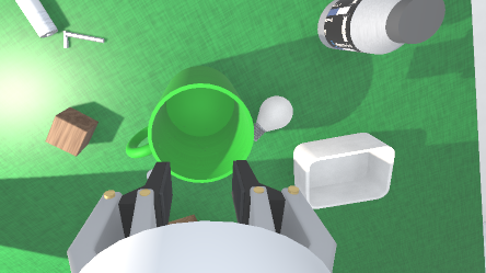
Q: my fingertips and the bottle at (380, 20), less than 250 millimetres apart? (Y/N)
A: Y
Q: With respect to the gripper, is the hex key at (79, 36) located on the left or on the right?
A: left
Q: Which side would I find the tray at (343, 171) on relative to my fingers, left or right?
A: right
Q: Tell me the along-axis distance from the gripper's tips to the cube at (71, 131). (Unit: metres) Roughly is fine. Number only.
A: 0.13
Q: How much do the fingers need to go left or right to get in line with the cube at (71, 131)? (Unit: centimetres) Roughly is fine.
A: 14 to the left
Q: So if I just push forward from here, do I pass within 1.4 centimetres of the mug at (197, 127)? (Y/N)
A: N
